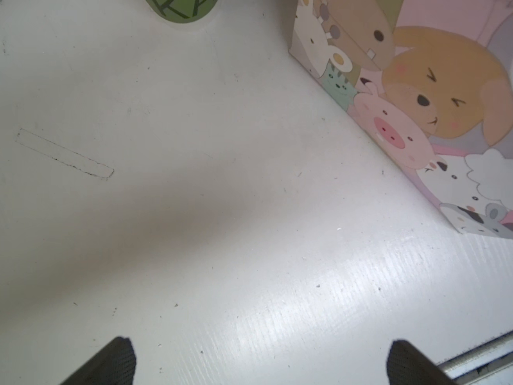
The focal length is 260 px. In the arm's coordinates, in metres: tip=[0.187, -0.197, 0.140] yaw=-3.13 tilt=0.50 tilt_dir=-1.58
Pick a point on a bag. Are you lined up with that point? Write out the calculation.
Bag: at (475, 114)
Where the gripper would land: (256, 275)
Offset right in the picture ~ 0.106 m
Offset up in the picture ~ 0.094 m
Picture right, in the arm's axes = (cos(yaw), sin(yaw)) = (cos(-3.13), sin(-3.13)) = (-1.000, -0.012)
Picture up, in the arm's axes = (-sin(yaw), cos(yaw)) = (0.012, -1.000)
Move = offset right * picture right + offset up * picture up = 0.106 * (-1.000, -0.012) + 0.094 * (0.012, -1.000) = (-0.105, -0.095) m
Target = tip + move = (0.187, -0.197) + (-0.105, -0.095) = (0.082, -0.292) m
Distance to move = sqrt((-0.105)**2 + (-0.095)**2) = 0.142 m
Lined up (within 0.02 m)? 0.142 >= 0.02, so no
